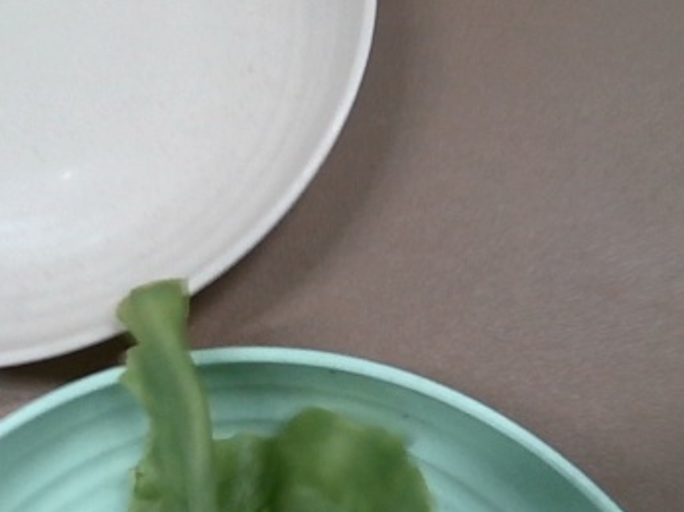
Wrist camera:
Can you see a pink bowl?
no
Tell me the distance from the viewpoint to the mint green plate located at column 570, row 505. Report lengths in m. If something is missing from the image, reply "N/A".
approx. 0.160 m
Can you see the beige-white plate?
yes
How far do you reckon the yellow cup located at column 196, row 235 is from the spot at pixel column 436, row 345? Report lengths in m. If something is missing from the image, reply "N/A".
N/A
